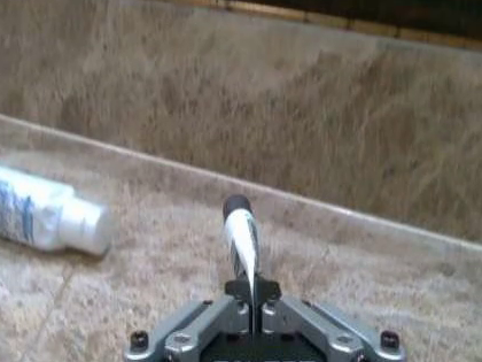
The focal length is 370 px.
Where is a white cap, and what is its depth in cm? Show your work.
Location: (84, 228)
Endpoints: (60, 218), (110, 234)
Span in the image = sqrt((110 - 60)^2 + (234 - 218)^2) = 52 px
Real span: about 3.5 cm
Distance = focal length * real span / span in the image = 370 * 3.5 / 52 = 24.9 cm
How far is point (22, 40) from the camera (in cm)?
41.7
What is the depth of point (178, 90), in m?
0.374
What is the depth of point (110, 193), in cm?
34.6
